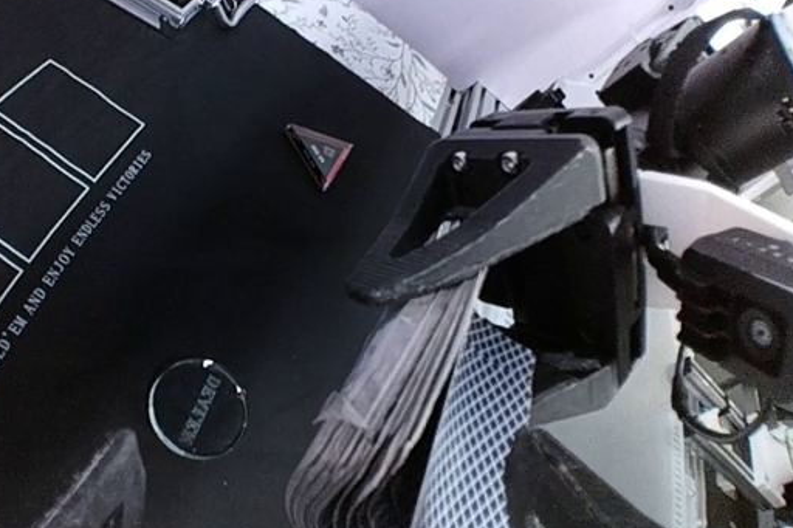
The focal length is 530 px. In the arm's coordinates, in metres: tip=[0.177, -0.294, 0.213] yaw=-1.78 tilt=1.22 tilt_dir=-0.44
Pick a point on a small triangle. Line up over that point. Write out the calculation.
Small triangle: pixel (321, 152)
Spot straight below the gripper: (324, 460)
Offset right in the image ~ 0.120 m
Offset up in the image ~ 0.311 m
Image right, in the arm's axes = (cos(yaw), sin(yaw)) = (cos(-1.78), sin(-1.78)) = (-0.208, -0.978)
Image up, in the arm's axes = (-sin(yaw), cos(yaw)) = (0.978, -0.208)
Move = offset right * image right + offset up * image up = 0.120 * (-0.208, -0.978) + 0.311 * (0.978, -0.208) = (0.279, -0.182) m
New position = tip + move = (0.177, -0.294) + (0.279, -0.182) = (0.456, -0.476) m
Distance to move = sqrt(0.279**2 + (-0.182)**2) = 0.333 m
Already lined up (within 0.02 m)? 0.333 >= 0.02, so no
